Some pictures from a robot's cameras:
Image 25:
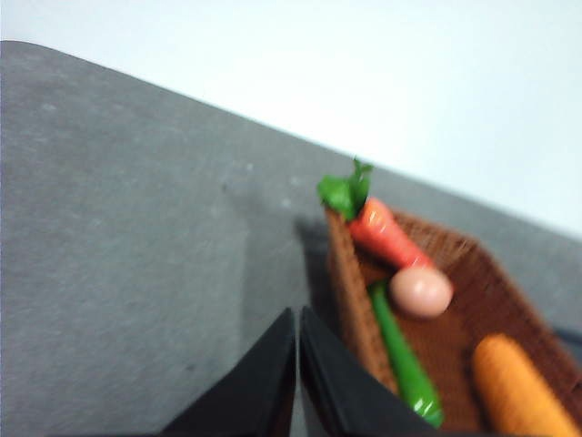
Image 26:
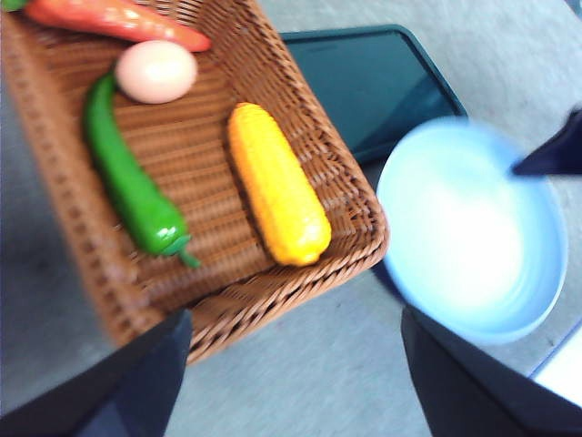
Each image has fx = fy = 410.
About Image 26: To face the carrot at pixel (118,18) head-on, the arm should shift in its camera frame up.
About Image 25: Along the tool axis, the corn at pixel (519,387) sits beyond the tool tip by 5.2 inches.
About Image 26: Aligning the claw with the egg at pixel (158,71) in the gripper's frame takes 4.1 inches to the left and 2.6 inches up.
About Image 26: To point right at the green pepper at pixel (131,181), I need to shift 4.2 inches to the left and 0.1 inches up.
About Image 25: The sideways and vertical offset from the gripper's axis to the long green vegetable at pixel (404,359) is 2.8 inches to the right and 4.6 inches down.
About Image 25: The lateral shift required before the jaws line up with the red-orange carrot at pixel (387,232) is 3.3 inches to the right.
